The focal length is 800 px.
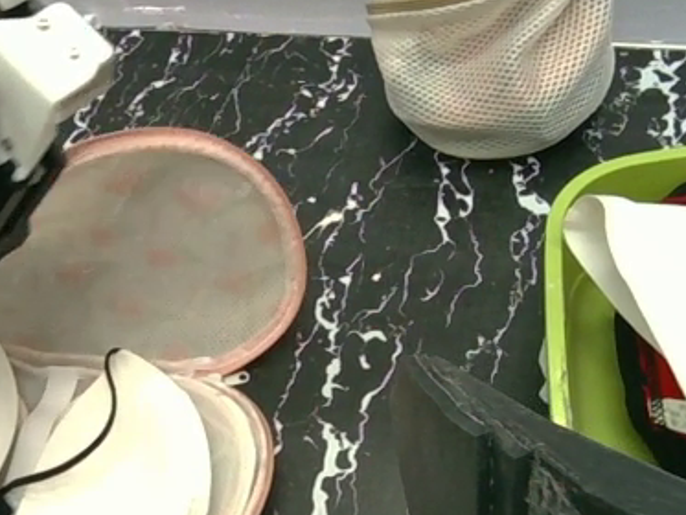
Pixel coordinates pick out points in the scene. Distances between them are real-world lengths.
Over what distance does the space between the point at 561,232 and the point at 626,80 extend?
24.3cm

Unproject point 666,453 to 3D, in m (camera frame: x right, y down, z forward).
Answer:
(0.155, 0.096, 0.414)

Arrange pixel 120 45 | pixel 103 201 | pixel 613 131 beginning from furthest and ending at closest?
1. pixel 120 45
2. pixel 613 131
3. pixel 103 201

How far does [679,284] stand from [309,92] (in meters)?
0.383

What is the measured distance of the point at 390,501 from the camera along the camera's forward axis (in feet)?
1.482

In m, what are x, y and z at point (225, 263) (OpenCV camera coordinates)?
(-0.083, 0.005, 0.550)

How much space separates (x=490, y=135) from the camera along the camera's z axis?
1.890 feet

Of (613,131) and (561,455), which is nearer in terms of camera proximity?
(561,455)

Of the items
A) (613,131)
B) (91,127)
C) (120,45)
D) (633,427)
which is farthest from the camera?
(120,45)

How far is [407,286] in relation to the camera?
1.787 feet

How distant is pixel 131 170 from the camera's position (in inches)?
20.20

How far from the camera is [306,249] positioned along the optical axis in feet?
1.887

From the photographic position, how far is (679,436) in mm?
403

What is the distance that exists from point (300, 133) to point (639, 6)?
279 millimetres

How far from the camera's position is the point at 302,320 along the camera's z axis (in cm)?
53.7

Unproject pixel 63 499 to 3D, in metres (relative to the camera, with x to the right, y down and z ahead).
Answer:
(-0.158, 0.137, 0.429)

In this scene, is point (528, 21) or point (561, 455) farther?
point (528, 21)

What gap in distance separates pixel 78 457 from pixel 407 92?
0.337 metres

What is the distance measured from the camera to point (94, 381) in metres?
0.486

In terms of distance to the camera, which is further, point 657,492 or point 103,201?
point 103,201

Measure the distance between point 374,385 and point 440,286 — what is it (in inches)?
3.37

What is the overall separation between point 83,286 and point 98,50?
0.243 metres

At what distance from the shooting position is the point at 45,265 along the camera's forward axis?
0.538m
